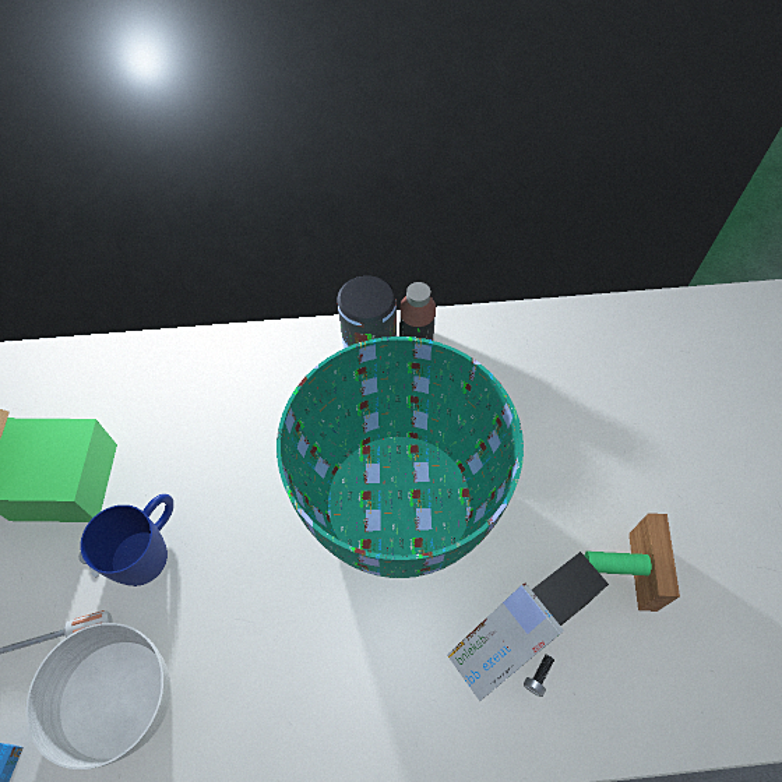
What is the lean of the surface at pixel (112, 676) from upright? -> roughly 90°
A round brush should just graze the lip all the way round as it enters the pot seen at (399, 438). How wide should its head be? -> roughly 0.24 m
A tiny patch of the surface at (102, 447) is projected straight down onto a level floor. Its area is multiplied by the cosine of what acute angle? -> roughly 90°
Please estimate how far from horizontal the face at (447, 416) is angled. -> roughly 76°
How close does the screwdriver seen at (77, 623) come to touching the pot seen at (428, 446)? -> roughly 0.24 m
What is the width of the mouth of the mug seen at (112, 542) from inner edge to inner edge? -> roughly 0.07 m
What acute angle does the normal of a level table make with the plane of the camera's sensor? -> roughly 60°
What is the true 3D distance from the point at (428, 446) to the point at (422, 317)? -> roughly 0.16 m
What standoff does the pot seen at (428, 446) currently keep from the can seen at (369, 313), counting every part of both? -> roughly 0.08 m
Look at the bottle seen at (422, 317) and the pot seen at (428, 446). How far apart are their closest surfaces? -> roughly 0.10 m
